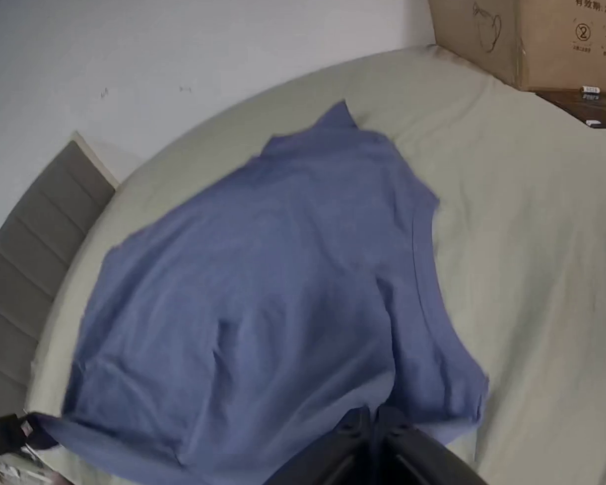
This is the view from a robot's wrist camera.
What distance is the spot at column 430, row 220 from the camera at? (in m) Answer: Approximately 0.252 metres.
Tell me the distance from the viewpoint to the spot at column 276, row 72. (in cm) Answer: The depth is 94.8 centimetres.
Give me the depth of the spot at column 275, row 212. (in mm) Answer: 353 millimetres or so.
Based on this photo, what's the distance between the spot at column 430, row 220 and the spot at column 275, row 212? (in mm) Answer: About 185 millimetres, straight-line.
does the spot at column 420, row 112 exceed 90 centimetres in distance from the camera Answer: no
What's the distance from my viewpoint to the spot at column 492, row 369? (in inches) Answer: Looks like 5.6 inches.
